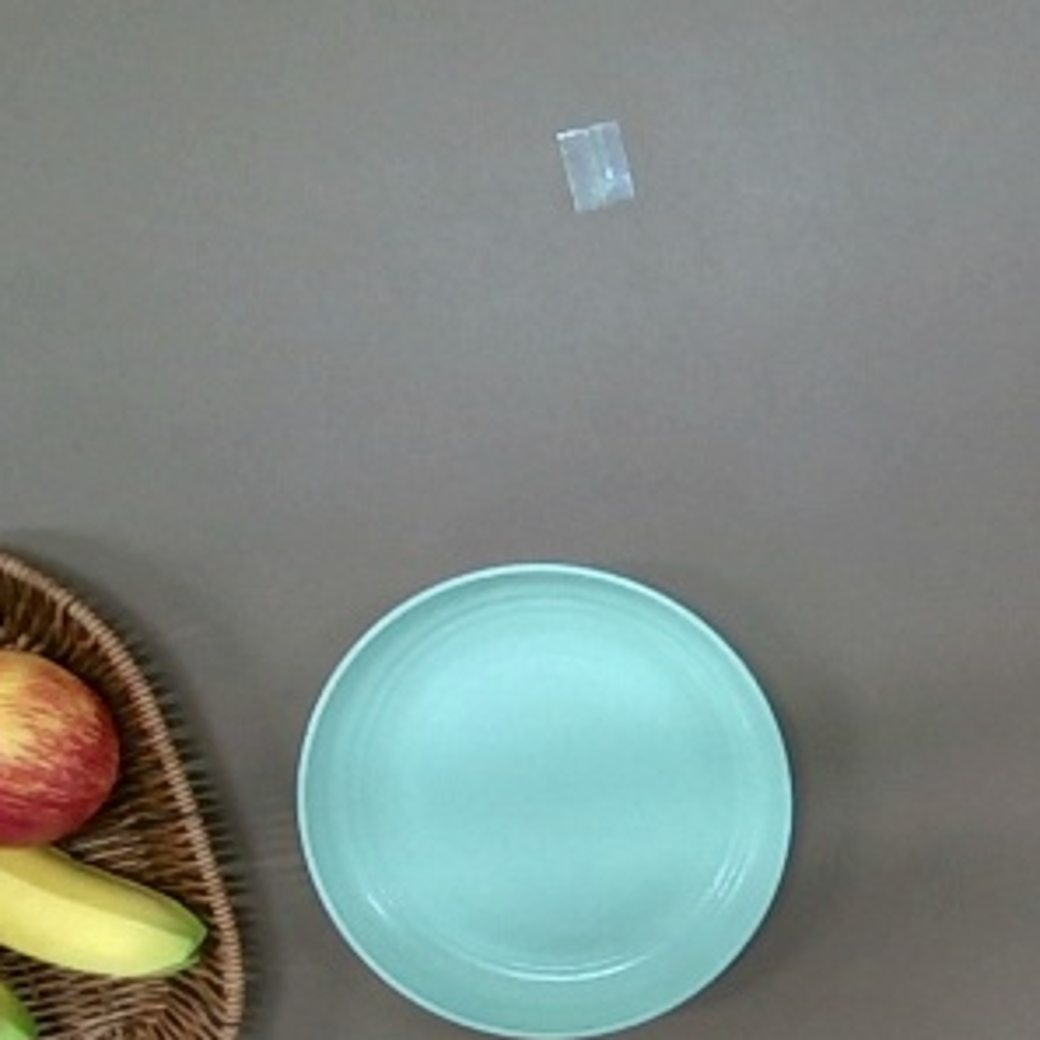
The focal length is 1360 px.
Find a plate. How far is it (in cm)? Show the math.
Location: (544, 796)
Edges: (299, 803), (793, 803)
Span in the image = 793 - 299 = 494 px
Physical span ≈ 19.8 cm
Distance = focal length × physical span / span in the image = 1360 × 19.8 / 494 = 54.5 cm
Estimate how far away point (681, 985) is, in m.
0.56
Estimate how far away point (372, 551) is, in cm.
54.8
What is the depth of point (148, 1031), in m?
0.57
